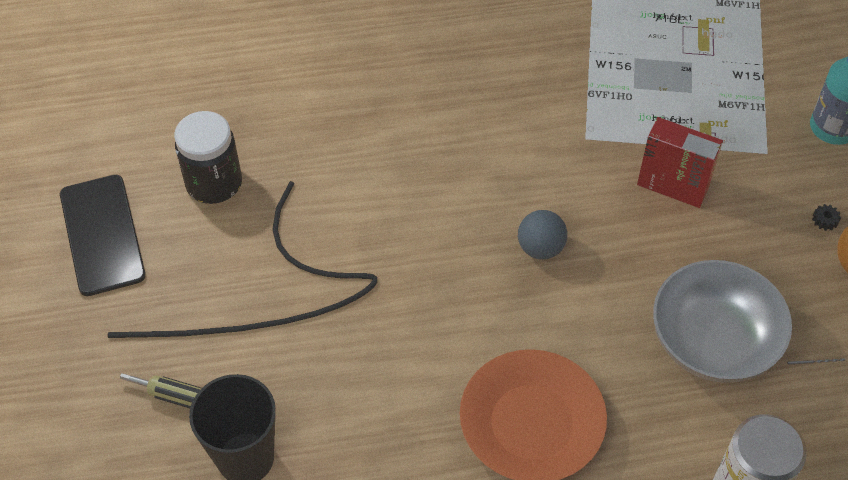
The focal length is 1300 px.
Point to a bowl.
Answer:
(722,321)

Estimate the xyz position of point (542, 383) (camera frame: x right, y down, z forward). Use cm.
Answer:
(12.2, 14.7, 132.9)

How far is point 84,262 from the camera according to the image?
55.48 inches

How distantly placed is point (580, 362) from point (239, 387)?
357 millimetres

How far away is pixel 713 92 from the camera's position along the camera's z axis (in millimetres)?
1548

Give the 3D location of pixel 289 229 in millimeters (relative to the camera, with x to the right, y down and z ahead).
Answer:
(-150, -12, 1442)

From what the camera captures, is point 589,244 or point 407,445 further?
point 589,244

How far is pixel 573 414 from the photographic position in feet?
4.30

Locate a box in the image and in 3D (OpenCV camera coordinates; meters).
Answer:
(679,162), at (0.278, -0.084, 1.408)

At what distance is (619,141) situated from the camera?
4.948ft

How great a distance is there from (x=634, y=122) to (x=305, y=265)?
1.401ft

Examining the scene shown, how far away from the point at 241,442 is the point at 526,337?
315 mm

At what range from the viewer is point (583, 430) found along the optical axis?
129.5cm

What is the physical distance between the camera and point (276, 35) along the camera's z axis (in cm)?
160.2

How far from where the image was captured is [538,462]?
1280 mm

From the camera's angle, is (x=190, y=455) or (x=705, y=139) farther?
(x=705, y=139)

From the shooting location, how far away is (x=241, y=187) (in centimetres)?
147.4

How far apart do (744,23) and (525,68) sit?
284mm

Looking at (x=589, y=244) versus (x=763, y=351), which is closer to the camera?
(x=763, y=351)
